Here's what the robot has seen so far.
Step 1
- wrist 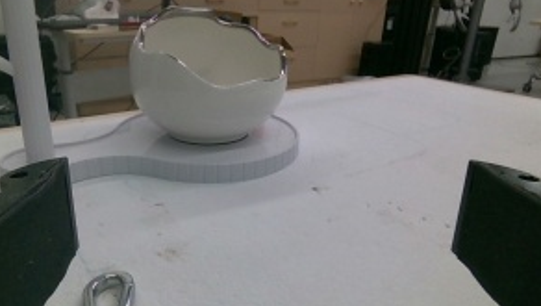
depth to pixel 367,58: 138.0 inches
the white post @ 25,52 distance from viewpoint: 9.9 inches
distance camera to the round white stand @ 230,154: 12.6 inches
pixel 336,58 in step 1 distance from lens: 137.4 inches
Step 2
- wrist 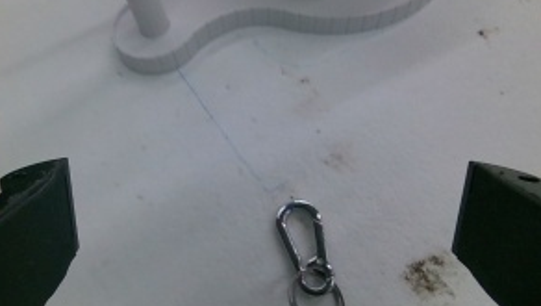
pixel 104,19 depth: 10.9 inches
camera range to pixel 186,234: 8.3 inches
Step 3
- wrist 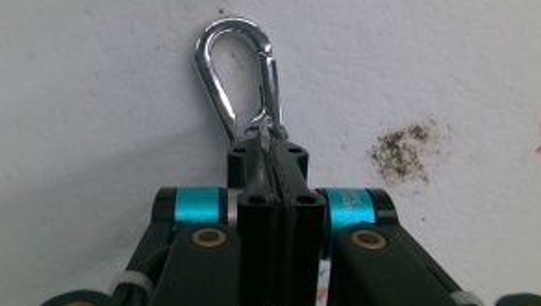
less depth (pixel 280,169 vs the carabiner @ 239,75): pixel 280,169
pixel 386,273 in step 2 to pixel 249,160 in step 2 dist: 3.6 inches
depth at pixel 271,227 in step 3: 3.2 inches
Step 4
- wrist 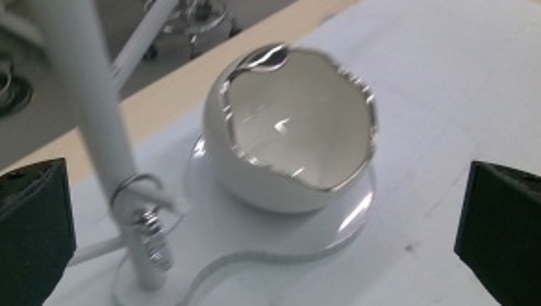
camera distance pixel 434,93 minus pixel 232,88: 7.2 inches
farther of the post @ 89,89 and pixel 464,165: pixel 464,165
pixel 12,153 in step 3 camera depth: 4.2 inches
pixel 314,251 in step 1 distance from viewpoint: 9.0 inches
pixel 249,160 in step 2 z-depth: 9.0 inches
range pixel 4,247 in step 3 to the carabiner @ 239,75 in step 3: 3.4 inches
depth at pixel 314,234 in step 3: 3.2 inches
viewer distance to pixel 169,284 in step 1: 7.5 inches
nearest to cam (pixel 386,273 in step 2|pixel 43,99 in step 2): pixel 386,273 in step 2
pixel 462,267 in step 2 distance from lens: 8.1 inches
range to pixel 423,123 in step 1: 19.1 inches
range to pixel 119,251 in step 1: 8.3 inches
